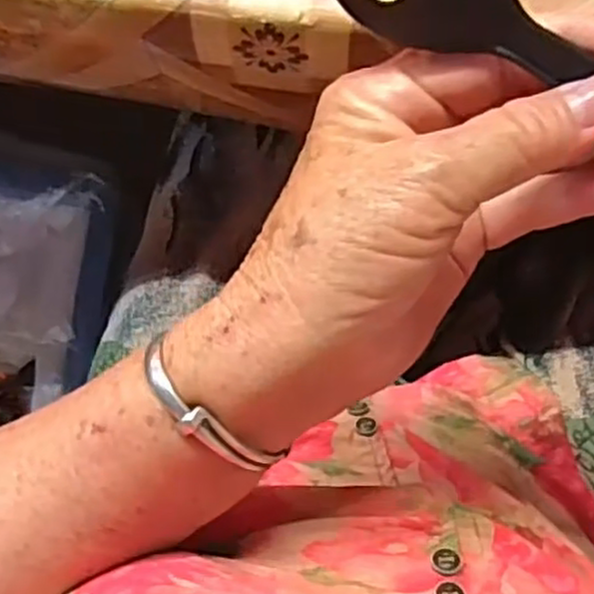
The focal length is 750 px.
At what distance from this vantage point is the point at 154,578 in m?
0.233

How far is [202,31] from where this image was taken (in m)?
0.314

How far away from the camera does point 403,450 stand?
0.354 metres

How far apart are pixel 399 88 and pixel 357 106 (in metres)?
0.013

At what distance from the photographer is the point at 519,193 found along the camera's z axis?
0.244m

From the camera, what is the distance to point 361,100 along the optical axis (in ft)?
0.747

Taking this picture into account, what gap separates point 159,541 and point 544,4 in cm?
23.7

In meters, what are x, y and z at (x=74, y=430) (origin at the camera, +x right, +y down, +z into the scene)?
(-0.070, 0.042, 0.229)

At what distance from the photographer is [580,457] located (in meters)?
0.395

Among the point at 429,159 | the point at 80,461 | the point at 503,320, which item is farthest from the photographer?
the point at 503,320

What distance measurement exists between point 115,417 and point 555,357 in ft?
0.930

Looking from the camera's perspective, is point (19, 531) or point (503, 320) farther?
point (503, 320)

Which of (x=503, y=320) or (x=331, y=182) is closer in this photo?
(x=331, y=182)

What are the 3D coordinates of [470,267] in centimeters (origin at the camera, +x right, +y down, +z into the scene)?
(5.9, -0.9, 25.9)

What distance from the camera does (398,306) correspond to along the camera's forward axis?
215mm

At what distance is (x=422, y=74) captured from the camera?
0.752 feet

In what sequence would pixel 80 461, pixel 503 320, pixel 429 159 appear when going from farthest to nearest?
pixel 503 320 → pixel 80 461 → pixel 429 159

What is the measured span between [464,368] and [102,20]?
0.261m

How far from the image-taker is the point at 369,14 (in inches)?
8.70

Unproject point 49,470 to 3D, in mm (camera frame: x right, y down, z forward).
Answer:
(-78, 55, 226)

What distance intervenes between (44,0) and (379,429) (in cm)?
23.6

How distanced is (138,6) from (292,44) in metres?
0.062

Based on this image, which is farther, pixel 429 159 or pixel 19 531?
pixel 19 531
